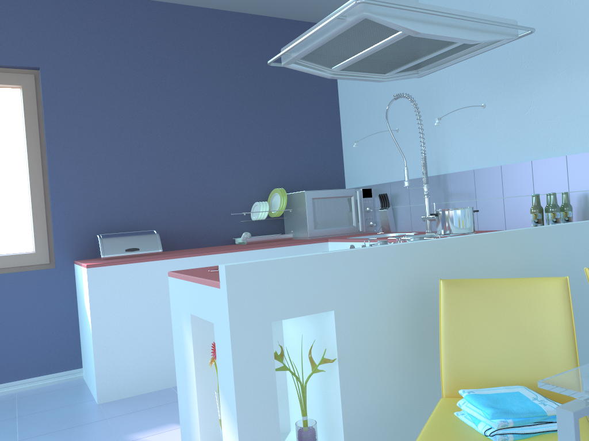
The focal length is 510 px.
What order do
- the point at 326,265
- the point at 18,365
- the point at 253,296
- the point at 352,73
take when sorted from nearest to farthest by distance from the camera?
the point at 253,296, the point at 326,265, the point at 352,73, the point at 18,365

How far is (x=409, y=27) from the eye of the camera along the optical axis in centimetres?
179

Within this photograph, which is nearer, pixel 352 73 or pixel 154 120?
pixel 352 73

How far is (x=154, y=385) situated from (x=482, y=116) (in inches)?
96.7

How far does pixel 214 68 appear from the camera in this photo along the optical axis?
3750mm

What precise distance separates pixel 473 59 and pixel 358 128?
3.90 ft

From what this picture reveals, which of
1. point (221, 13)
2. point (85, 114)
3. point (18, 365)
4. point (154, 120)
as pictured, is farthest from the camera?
point (221, 13)

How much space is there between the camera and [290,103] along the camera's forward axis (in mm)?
4051

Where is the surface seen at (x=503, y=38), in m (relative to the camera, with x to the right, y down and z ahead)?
(0.83, -0.73, 2.03)

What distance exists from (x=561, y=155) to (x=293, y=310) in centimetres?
185

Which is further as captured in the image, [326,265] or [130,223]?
[130,223]

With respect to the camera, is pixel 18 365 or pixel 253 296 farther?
pixel 18 365

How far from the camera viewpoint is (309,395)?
68.8 inches

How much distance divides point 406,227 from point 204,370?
2253 millimetres

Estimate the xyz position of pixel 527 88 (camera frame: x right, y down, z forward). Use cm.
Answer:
(126, -71, 275)

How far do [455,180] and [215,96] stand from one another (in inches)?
71.0

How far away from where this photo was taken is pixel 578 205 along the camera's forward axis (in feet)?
8.30

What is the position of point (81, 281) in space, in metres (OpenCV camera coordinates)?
(-1.23, 0.35, 2.95)

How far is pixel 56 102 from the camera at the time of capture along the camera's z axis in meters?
3.23

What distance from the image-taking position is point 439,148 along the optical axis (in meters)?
3.33

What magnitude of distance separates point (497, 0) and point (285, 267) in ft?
7.44

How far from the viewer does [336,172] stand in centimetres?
424

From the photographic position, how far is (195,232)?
11.9ft
